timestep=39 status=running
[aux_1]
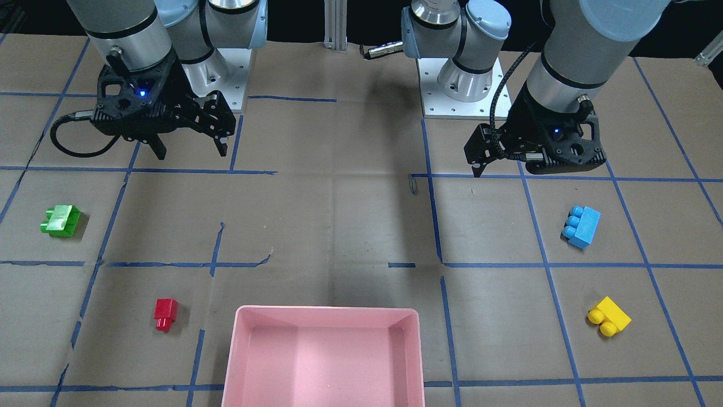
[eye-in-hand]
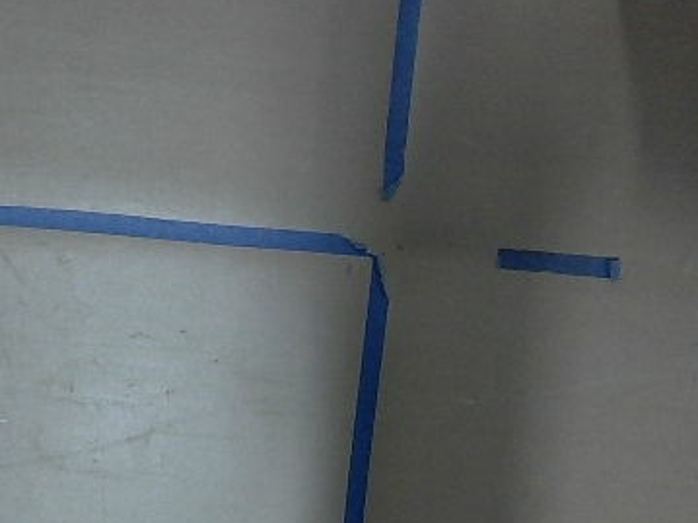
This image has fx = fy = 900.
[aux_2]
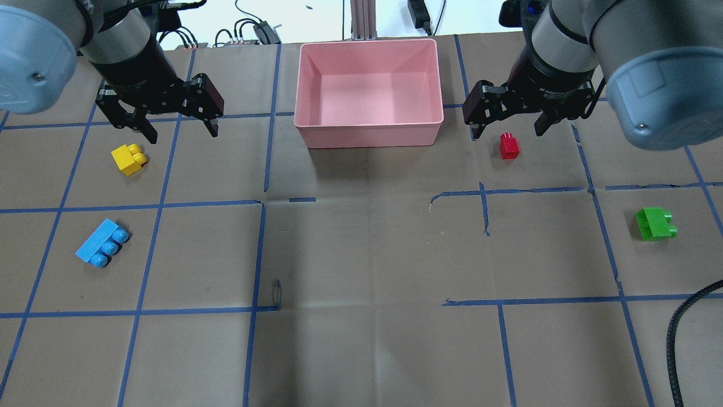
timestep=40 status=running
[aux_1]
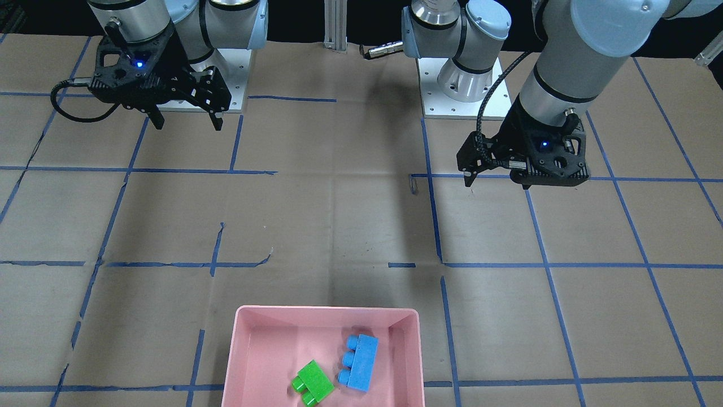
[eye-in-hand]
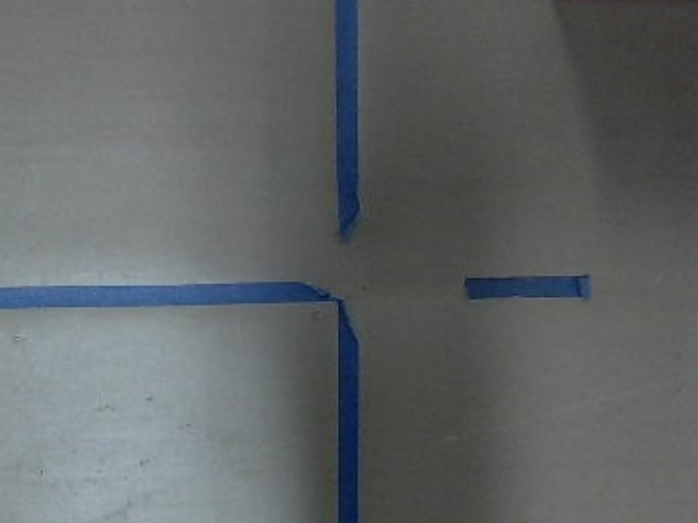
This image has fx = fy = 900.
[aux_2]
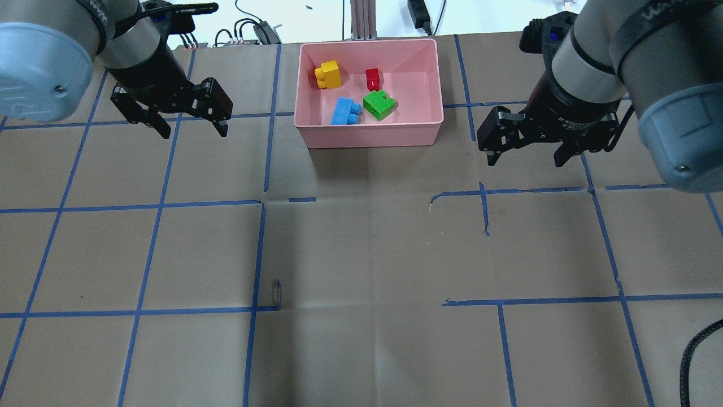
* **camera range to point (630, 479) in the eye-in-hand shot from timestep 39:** 47.0 cm
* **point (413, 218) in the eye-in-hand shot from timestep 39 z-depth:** 44.7 cm
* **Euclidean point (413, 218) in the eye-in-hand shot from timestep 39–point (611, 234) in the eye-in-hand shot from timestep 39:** 9.7 cm
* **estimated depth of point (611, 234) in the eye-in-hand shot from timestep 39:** 45.2 cm
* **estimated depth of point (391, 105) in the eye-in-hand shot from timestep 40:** 42.5 cm
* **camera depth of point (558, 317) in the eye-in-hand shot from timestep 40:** 44.3 cm
